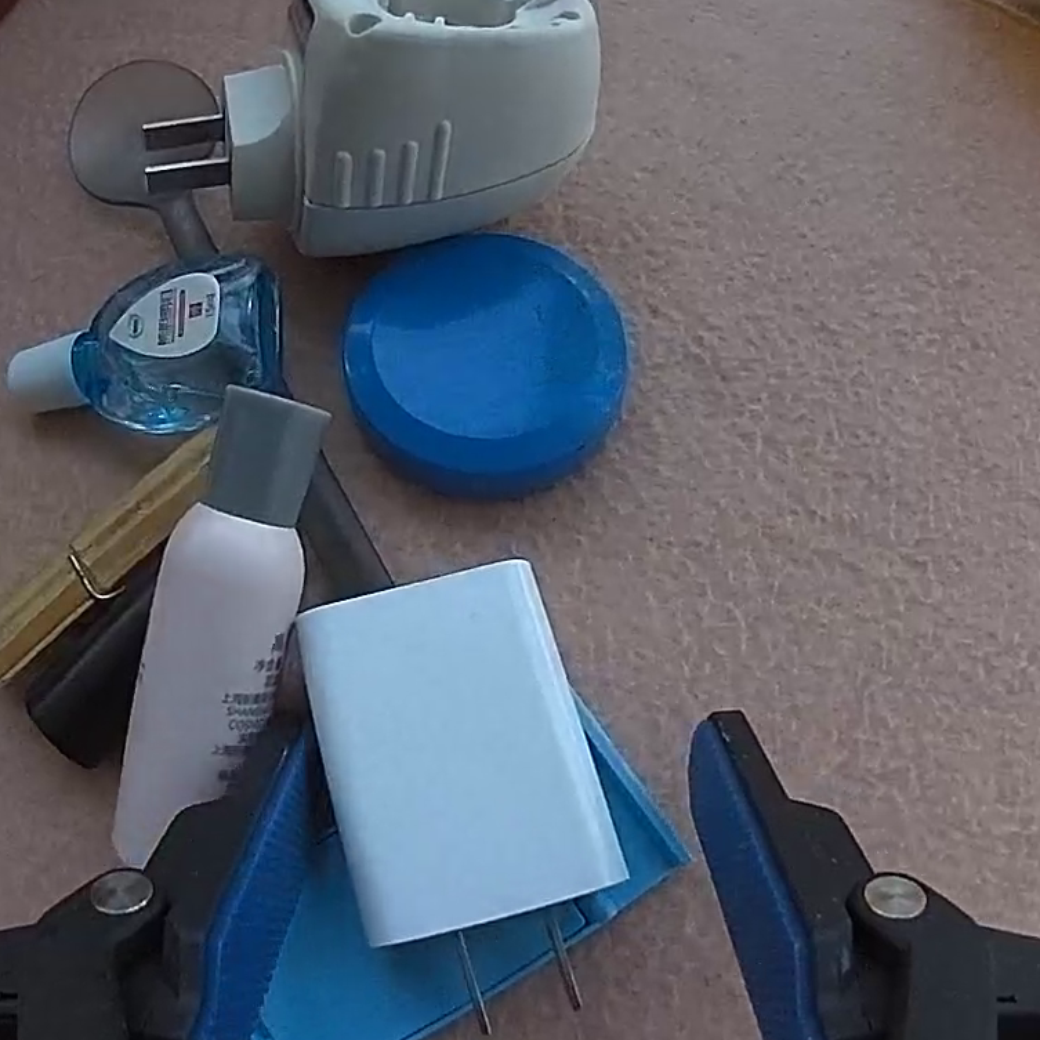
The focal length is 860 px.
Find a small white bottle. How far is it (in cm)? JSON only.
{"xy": [228, 582], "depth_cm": 10.9}
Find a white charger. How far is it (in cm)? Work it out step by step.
Location: (450, 736)
Edges: (340, 835), (596, 767)
Apparent size = sqrt((596 - 340)^2 + (835 - 767)^2) = 265 px
Actual size ≈ 3.4 cm
Depth = focal length * actual size / apparent size = 860 * 3.4 / 265 = 11.0 cm
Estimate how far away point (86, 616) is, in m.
0.13
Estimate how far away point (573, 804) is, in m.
0.10
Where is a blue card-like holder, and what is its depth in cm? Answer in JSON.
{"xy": [344, 1004], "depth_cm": 11.3}
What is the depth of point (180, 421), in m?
0.14
